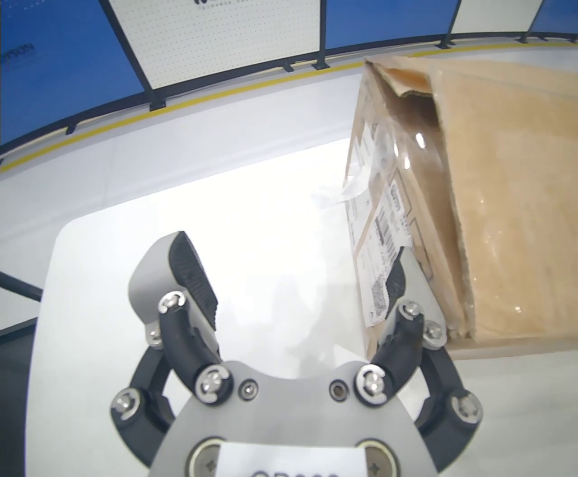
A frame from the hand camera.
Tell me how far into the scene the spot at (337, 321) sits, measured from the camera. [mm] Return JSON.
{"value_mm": 228}
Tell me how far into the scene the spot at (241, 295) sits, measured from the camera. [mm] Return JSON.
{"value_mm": 249}
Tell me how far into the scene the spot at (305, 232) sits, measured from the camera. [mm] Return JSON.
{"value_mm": 287}
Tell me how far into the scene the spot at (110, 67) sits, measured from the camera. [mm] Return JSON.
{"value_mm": 1467}
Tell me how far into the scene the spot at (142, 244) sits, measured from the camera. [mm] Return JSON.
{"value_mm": 291}
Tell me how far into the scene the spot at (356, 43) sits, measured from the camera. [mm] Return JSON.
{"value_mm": 1973}
